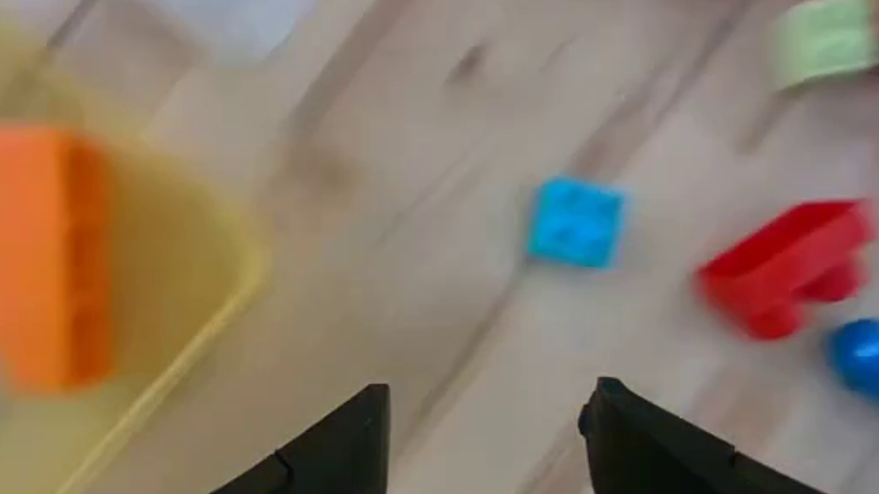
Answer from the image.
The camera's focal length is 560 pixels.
In Hebrew reading order, which of the small blue square block at (578, 207) or the orange wedge-shaped block at (12, 178) would be read first?
Answer:
the small blue square block
If the small blue square block at (578, 207) drifted to the right in the image, would it gain clearance from the orange wedge-shaped block at (12, 178)?
Answer:
yes
